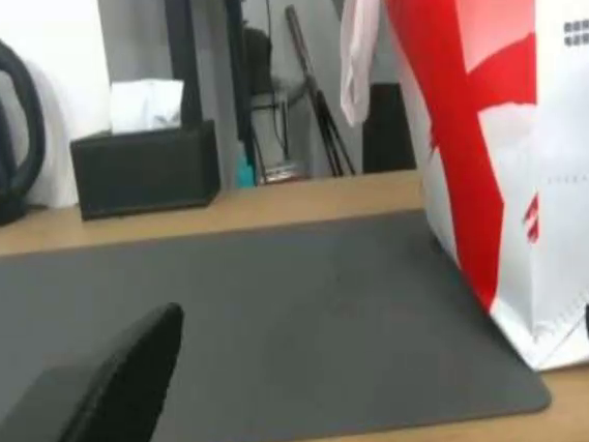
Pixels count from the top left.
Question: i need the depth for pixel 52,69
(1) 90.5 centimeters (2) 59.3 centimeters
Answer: (1) 90.5 centimeters

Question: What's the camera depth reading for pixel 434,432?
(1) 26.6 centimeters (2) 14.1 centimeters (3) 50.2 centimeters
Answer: (1) 26.6 centimeters

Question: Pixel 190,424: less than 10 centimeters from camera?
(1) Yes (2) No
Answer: (2) No

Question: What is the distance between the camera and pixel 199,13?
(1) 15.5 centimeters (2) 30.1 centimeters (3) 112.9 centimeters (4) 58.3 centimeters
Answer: (3) 112.9 centimeters

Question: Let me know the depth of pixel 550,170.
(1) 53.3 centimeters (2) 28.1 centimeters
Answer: (2) 28.1 centimeters

